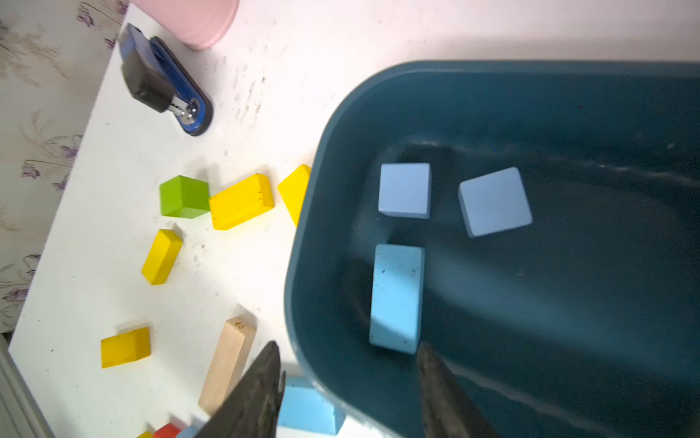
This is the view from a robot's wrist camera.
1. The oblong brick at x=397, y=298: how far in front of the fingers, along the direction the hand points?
2 in
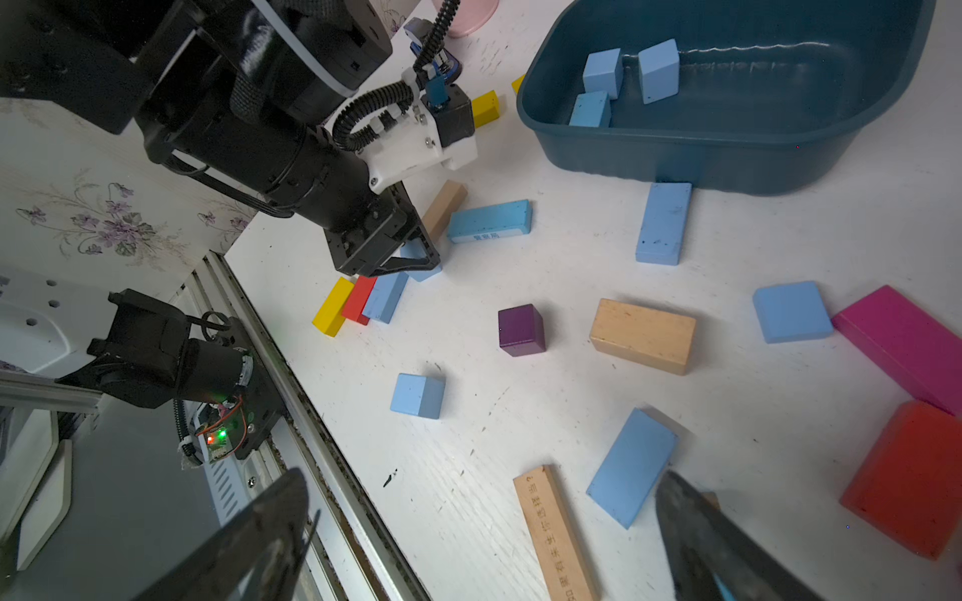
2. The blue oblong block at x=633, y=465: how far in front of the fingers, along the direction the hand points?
3 in
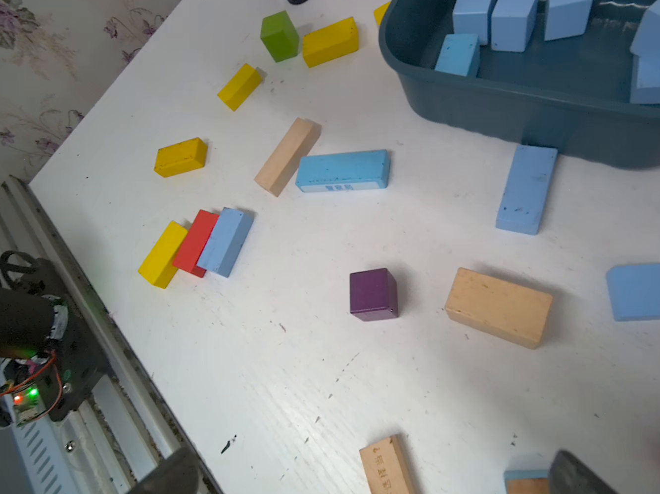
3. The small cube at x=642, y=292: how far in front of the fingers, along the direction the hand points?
5 in
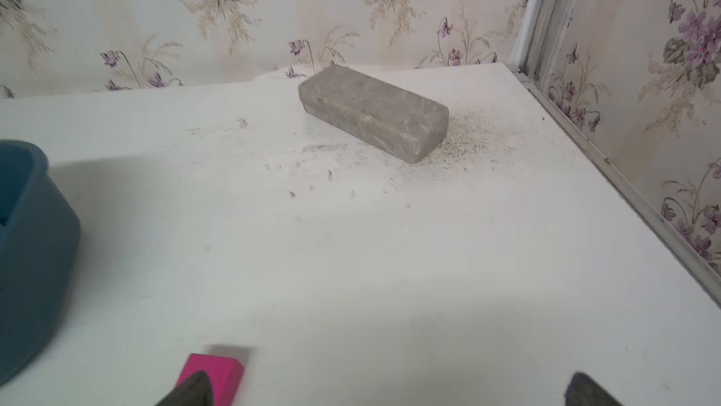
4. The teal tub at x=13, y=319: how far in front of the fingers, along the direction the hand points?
3 in
